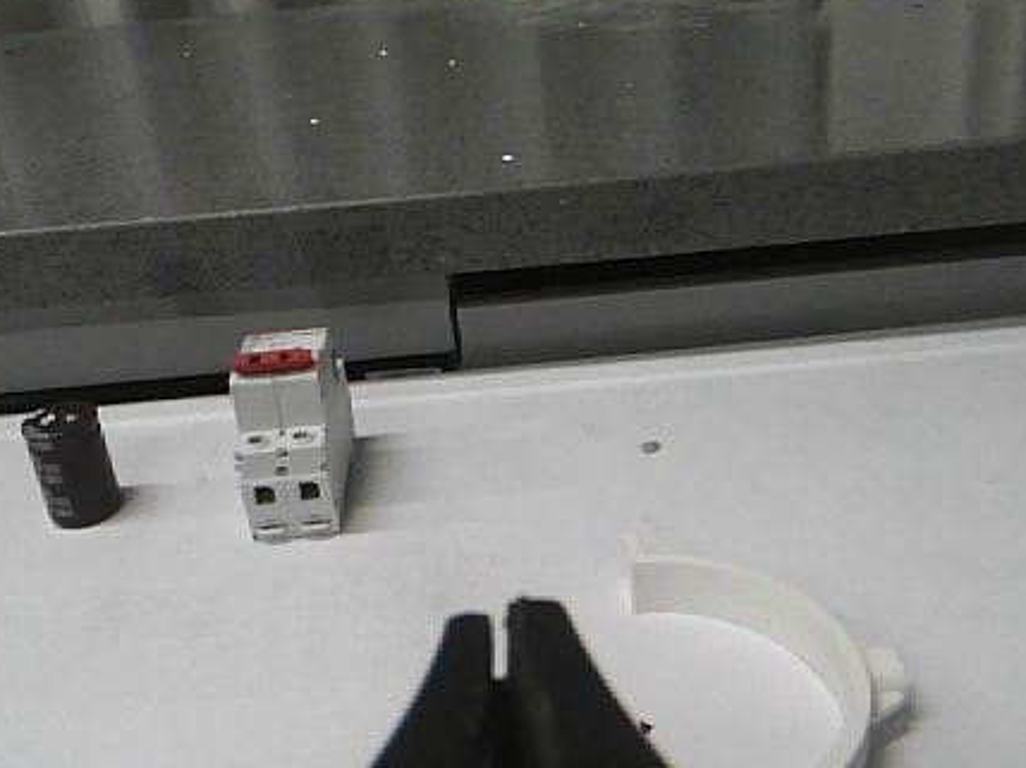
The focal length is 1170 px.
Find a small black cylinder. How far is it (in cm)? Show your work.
Pixel: (63, 439)
Endpoints: (53, 404), (92, 522)
Span in pixels = sqrt((92 - 53)^2 + (522 - 404)^2) = 124 px
Physical span ≈ 5.1 cm
Distance from the camera = focal length * physical span / span in pixels = 1170 * 5.1 / 124 = 48.1 cm
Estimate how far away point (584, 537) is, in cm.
45.1
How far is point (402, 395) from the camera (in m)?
0.57
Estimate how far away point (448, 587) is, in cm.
43.1
